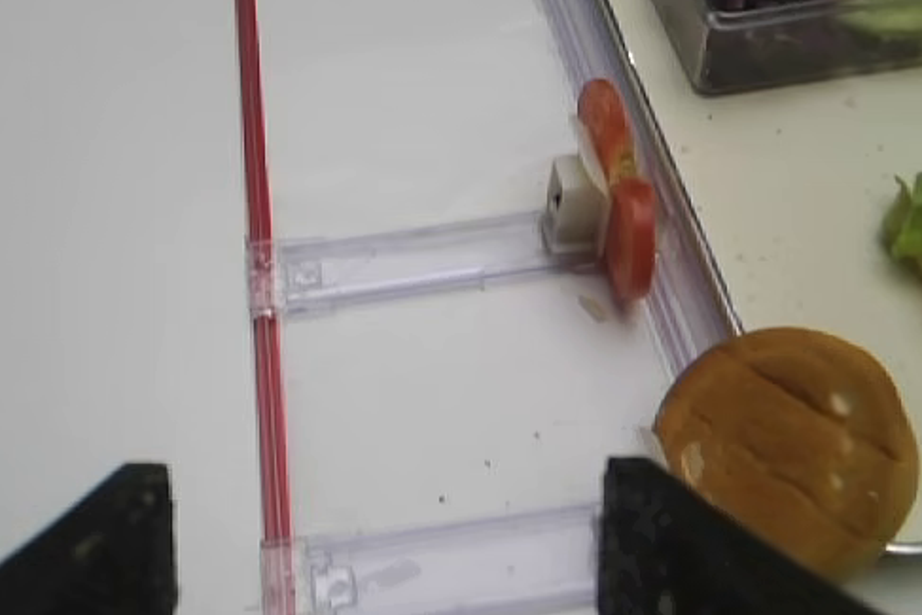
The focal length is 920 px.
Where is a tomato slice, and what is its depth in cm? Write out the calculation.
Pixel: (633, 197)
Opposite edges: (630, 178), (630, 301)
Apparent span = 301 - 178 = 123 px
Physical span ≈ 4.7 cm
Depth = focal length · physical span / apparent span = 920 · 4.7 / 123 = 35.2 cm
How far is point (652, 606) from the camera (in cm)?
10.0
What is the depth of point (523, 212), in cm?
42.2
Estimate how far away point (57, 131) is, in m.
0.47
